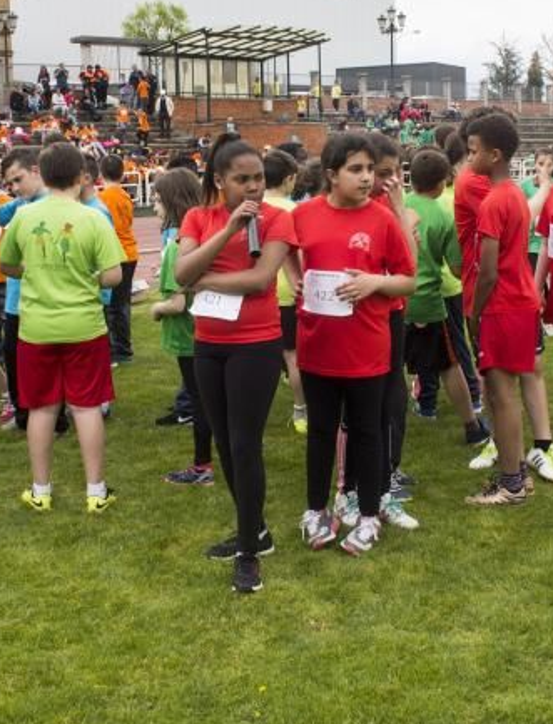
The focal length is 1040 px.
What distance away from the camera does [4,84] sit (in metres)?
40.2

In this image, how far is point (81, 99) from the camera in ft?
121

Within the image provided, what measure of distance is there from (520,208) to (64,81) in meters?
34.2

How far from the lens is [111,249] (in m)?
5.48

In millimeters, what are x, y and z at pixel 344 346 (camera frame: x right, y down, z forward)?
(312, -67, 4764)

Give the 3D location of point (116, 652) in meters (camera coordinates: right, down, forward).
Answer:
(-0.64, 1.15, 4.08)

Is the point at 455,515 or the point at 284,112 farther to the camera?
the point at 284,112

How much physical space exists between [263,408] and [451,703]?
5.12 ft

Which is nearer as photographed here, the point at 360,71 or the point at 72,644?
the point at 72,644

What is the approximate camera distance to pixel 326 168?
15.6 feet

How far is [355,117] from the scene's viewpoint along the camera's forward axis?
4265 centimetres

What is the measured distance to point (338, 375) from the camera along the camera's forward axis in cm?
480

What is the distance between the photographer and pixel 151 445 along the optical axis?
7.11 metres

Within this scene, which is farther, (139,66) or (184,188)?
(139,66)

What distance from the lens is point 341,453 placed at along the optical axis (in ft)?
18.7

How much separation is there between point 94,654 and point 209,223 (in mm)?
1890

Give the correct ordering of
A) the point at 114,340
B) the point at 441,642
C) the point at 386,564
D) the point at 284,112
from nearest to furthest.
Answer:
1. the point at 441,642
2. the point at 386,564
3. the point at 114,340
4. the point at 284,112

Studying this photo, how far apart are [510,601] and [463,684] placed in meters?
0.80

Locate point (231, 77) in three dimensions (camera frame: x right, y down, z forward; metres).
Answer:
(-1.69, -10.57, 39.36)

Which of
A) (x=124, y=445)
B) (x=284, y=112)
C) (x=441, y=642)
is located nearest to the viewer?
(x=441, y=642)

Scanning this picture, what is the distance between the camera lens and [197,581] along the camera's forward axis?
4.79 meters

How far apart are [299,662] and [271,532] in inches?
57.9

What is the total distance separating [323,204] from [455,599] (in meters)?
1.86
